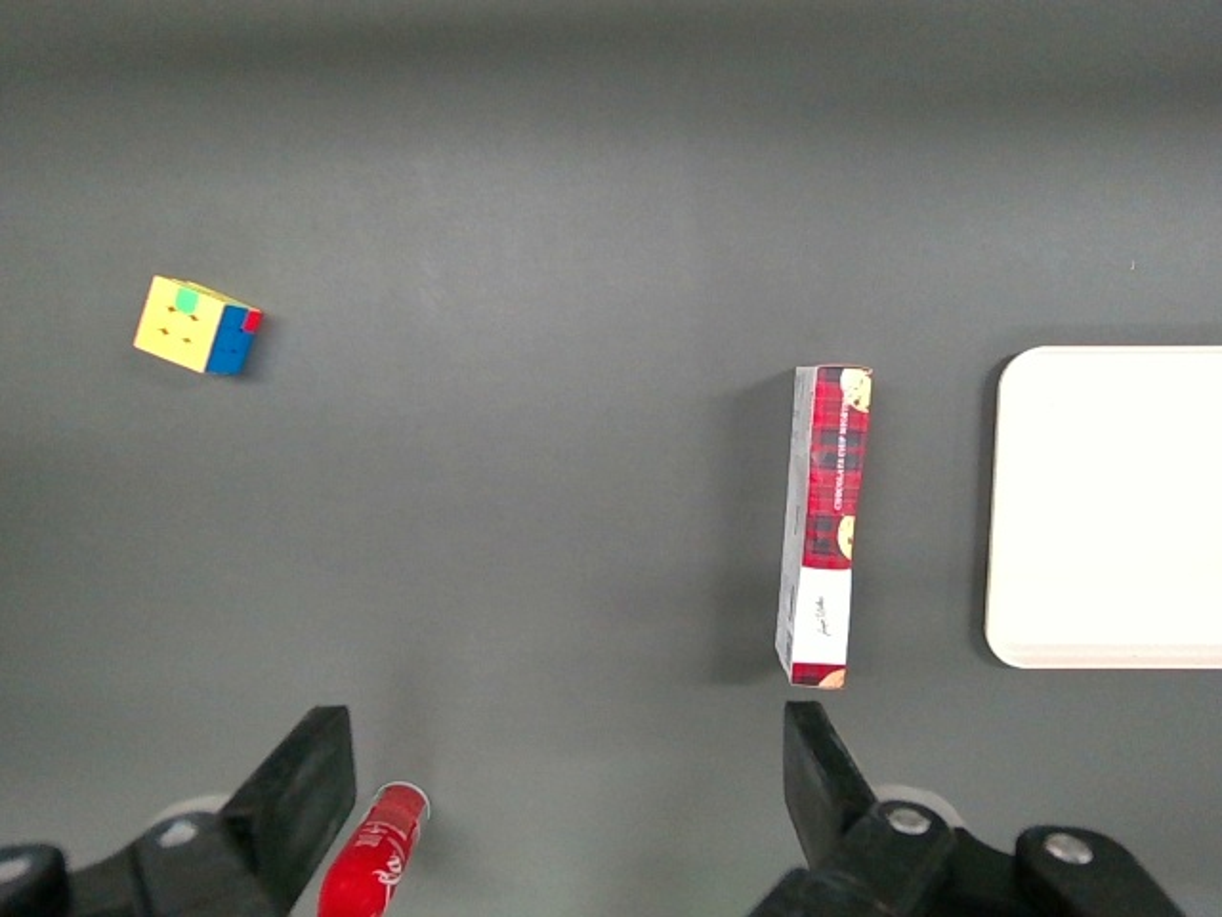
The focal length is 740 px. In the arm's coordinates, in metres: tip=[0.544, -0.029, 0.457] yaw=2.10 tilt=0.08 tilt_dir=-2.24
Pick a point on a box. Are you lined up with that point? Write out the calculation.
Box: at (829, 392)
Spot straight below the gripper: (614, 480)
Offset right in the image ≈ 0.153 m
Offset up in the image ≈ 0.070 m
Image right, in the arm's axes = (cos(yaw), sin(yaw)) = (cos(2.10), sin(2.10)) = (-0.505, 0.863)
Image up, in the arm's axes = (-sin(yaw), cos(yaw)) = (-0.863, -0.505)
Move = offset right * image right + offset up * image up = 0.153 * (-0.505, 0.863) + 0.070 * (-0.863, -0.505) = (-0.138, 0.097) m
Goal = tip + move = (0.544, -0.029) + (-0.138, 0.097) = (0.406, 0.068) m
Distance to move = sqrt((-0.138)^2 + 0.097^2) = 0.169 m
Lined up (within 0.02 m)? 0.169 >= 0.02, so no
